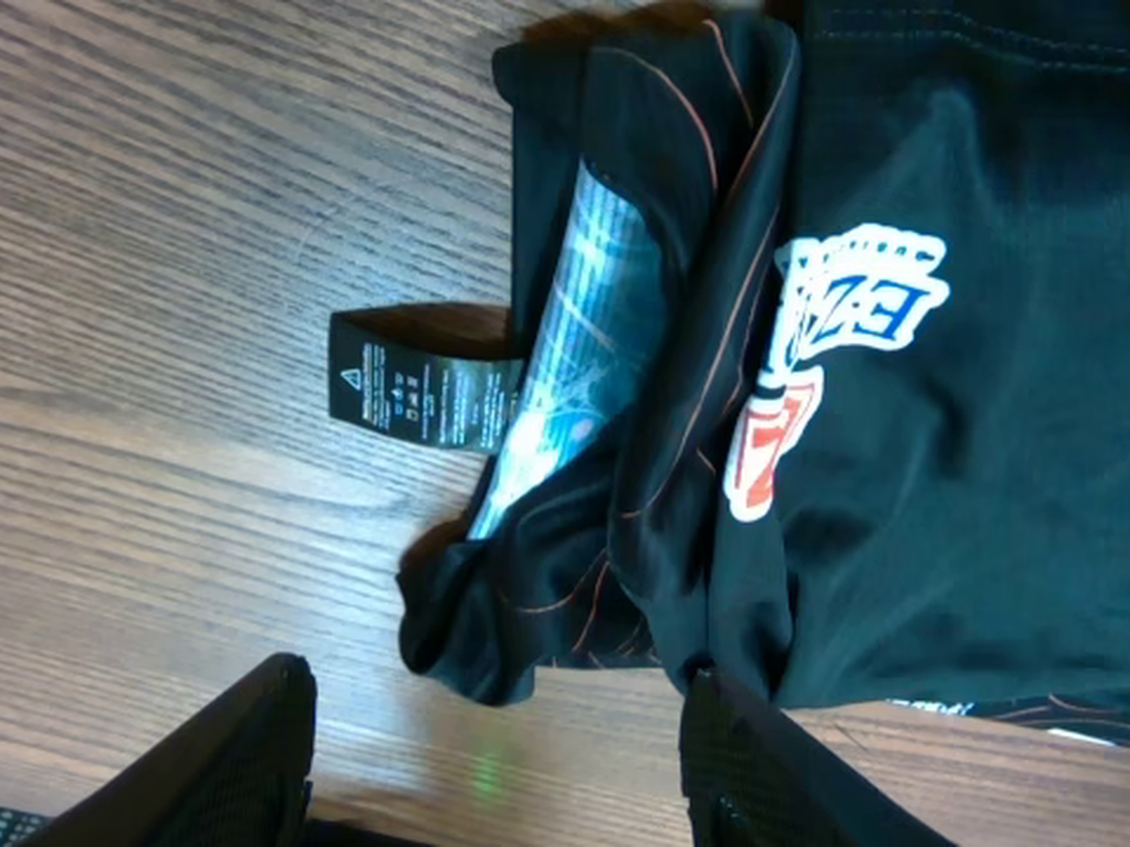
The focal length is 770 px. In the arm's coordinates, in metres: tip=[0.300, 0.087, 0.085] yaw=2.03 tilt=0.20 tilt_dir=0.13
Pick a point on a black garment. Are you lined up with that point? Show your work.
Black garment: pixel (996, 551)
Where the gripper would land: (528, 339)
Offset right in the image ≈ 0.113 m
Offset up in the image ≈ -0.048 m
Image right, in the arm's axes = (cos(yaw), sin(yaw)) = (cos(2.03), sin(2.03)) = (-0.443, 0.896)
Image up, in the arm's axes = (-sin(yaw), cos(yaw)) = (-0.896, -0.443)
Move = offset right × image right + offset up × image up = 0.113 × (-0.443, 0.896) + (-0.048) × (-0.896, -0.443) = (-0.007, 0.123) m
Goal = tip + move = (0.300, 0.087) + (-0.007, 0.123) = (0.293, 0.210) m
Length of the move = √((-0.007)² + 0.123²) = 0.123 m
Lined up (within 0.02 m)? 0.123 ≥ 0.02, so no
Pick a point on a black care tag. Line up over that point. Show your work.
Black care tag: pixel (436, 401)
Where the gripper would land: (528, 339)
Offset right in the image ≈ -0.020 m
Offset up in the image ≈ -0.018 m
Image right, in the arm's axes = (cos(yaw), sin(yaw)) = (cos(2.03), sin(2.03)) = (-0.443, 0.896)
Image up, in the arm's axes = (-sin(yaw), cos(yaw)) = (-0.896, -0.443)
Move = offset right × image right + offset up × image up = -0.020 × (-0.443, 0.896) + (-0.018) × (-0.896, -0.443) = (0.025, -0.010) m
Goal = tip + move = (0.300, 0.087) + (0.025, -0.010) = (0.325, 0.077) m
Length of the move = √(0.025² + (-0.010)²) = 0.027 m
Lined up before moving (within 0.02 m)? 0.027 ≥ 0.02, so no
